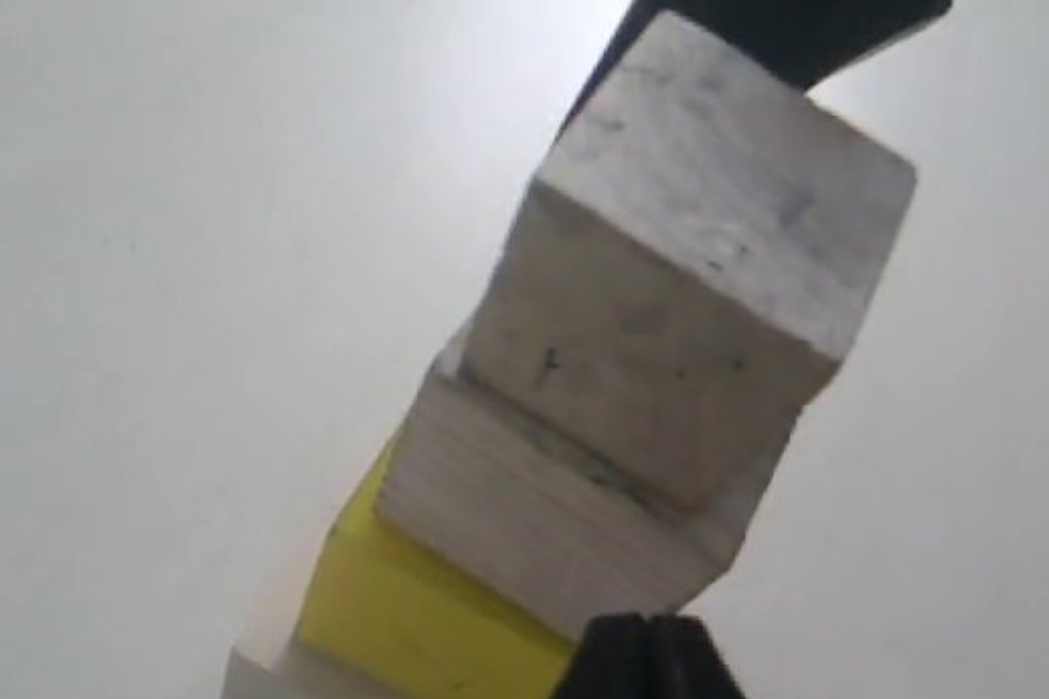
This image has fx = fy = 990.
(1) How far off is the large pale wooden cube at (709,225) from whoever took this picture?
Solution: Around 0.108 m.
(2) The large pale wooden cube at (709,225) width?
Solution: Approximately 0.037 m.
